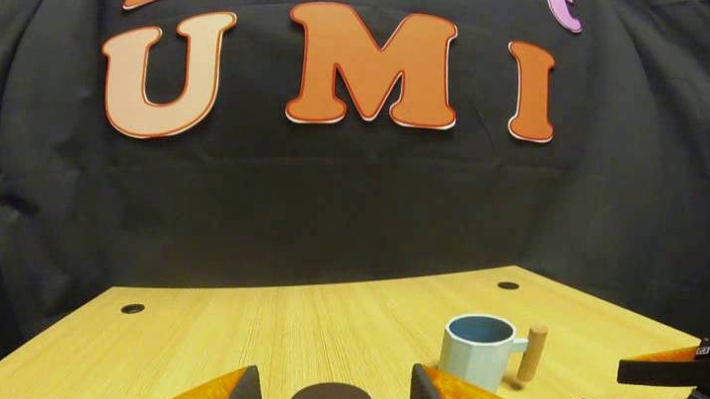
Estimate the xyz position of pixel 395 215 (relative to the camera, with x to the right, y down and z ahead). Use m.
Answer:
(0.082, 0.036, 0.634)

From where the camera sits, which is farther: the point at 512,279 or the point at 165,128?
the point at 512,279

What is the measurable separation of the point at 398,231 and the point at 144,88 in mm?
604

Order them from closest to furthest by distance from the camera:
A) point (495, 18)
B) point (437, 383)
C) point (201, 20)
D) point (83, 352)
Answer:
1. point (437, 383)
2. point (83, 352)
3. point (201, 20)
4. point (495, 18)

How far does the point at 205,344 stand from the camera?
393 millimetres

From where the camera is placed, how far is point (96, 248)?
1.621ft

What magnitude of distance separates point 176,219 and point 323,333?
1.192ft

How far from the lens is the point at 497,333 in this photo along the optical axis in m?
0.31

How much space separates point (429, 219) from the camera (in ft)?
2.15

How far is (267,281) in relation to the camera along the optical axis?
2.028ft

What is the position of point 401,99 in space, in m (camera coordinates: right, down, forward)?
(0.090, -0.219, 0.574)

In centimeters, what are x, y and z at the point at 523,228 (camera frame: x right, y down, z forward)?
(43.1, 7.2, 72.1)

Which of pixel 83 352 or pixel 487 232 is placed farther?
pixel 487 232

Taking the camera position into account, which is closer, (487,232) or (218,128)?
(218,128)

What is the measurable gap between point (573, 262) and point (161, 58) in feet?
3.63

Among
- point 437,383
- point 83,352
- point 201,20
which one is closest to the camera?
point 437,383

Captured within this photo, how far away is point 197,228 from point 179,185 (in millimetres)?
102

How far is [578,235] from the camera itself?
690mm

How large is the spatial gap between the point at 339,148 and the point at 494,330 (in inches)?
16.89

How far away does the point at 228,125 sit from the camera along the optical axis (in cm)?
52.1

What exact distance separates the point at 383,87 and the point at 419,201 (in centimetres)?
26.8

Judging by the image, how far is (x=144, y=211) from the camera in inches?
20.18

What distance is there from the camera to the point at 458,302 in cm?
57.5
